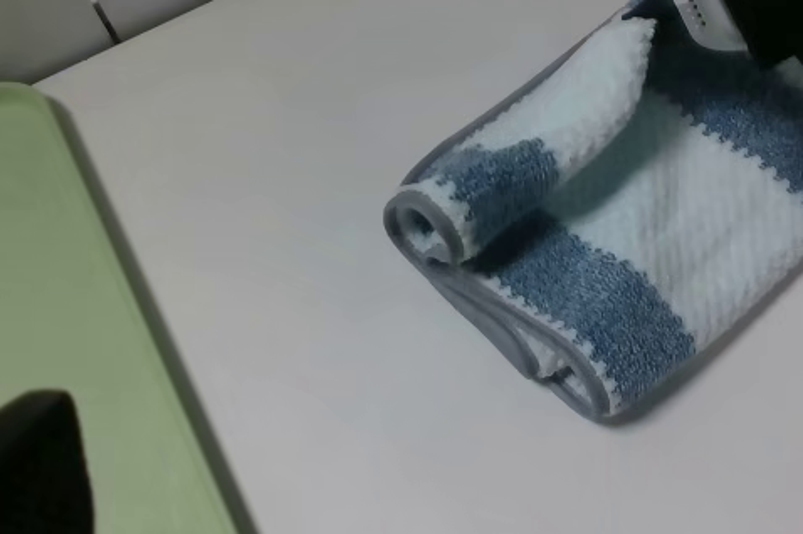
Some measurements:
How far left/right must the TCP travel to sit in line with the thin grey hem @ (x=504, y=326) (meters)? 0.012 m right.
